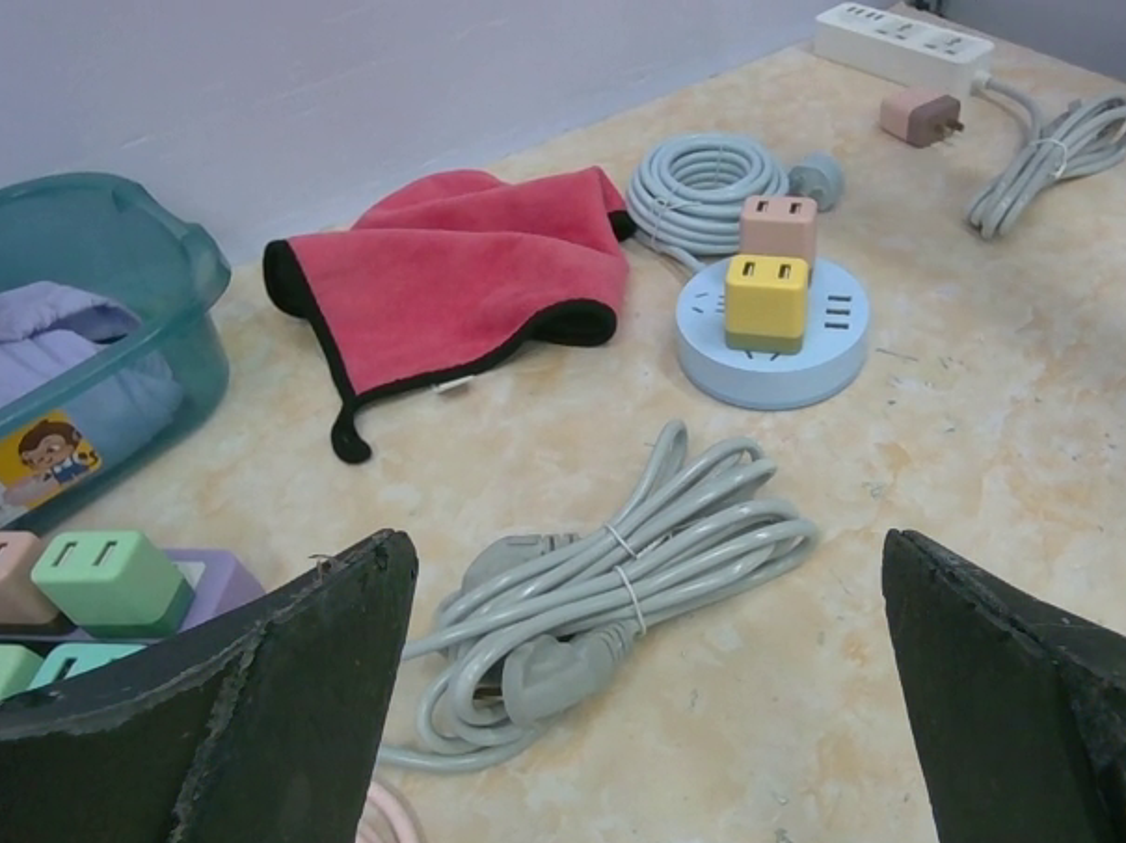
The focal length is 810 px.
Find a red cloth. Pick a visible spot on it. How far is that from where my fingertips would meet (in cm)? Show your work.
Where the fingertips would meet: pixel (645, 551), depth ≈ 14.9 cm
Red cloth: pixel (447, 280), depth ≈ 50.9 cm
Ahead = object depth - fingertip depth = 50.9 - 14.9 = 36.0 cm
Right of the fingertips ≈ -12.6 cm
Down from the fingertips ≈ -12.5 cm
Total distance = √(ahead² + right² + down²) = √(36.0² + (-12.6)² + (-12.5)²) = 40.1 cm
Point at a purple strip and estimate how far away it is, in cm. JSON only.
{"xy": [224, 579], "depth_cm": 36.1}
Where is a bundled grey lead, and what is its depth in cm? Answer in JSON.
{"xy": [626, 579], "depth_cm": 32.8}
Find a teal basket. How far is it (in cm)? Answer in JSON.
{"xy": [144, 231], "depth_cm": 50.6}
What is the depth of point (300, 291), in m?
0.50
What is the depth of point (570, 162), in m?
0.65
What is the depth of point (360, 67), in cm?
59.1
